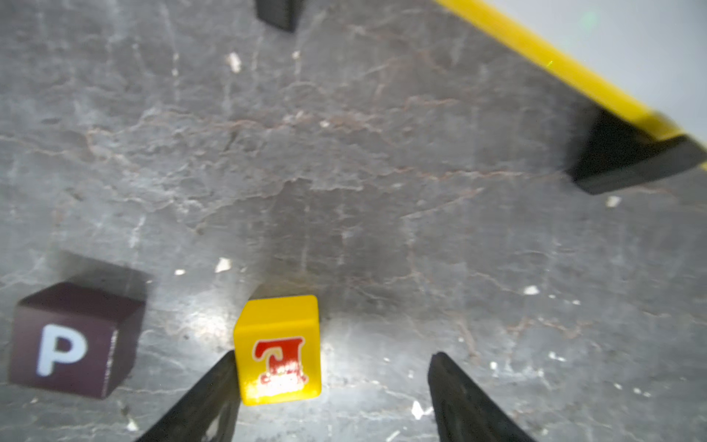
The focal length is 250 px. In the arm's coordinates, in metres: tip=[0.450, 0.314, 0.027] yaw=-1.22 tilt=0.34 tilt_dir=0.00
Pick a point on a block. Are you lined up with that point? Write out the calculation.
Block: at (77, 326)
Going straight down, the gripper lands at: (338, 340)
Gap right in the image ≈ -0.088 m
Gap up in the image ≈ 0.019 m
Image right, in the arm's axes = (cos(yaw), sin(yaw)) = (cos(-1.22), sin(-1.22)) = (0.344, -0.939)
Image up, in the arm's axes = (-sin(yaw), cos(yaw)) = (0.939, 0.344)
Move = gap right · image right + gap up · image up = -0.088 · (0.344, -0.939) + 0.019 · (0.939, 0.344) = (-0.012, 0.089) m
New position = tip + move = (0.450, 0.314) + (-0.012, 0.089) = (0.438, 0.403) m
Distance to move = √((-0.012)² + 0.089²) = 0.090 m
Lined up (within 0.02 m)? 0.090 ≥ 0.02, so no
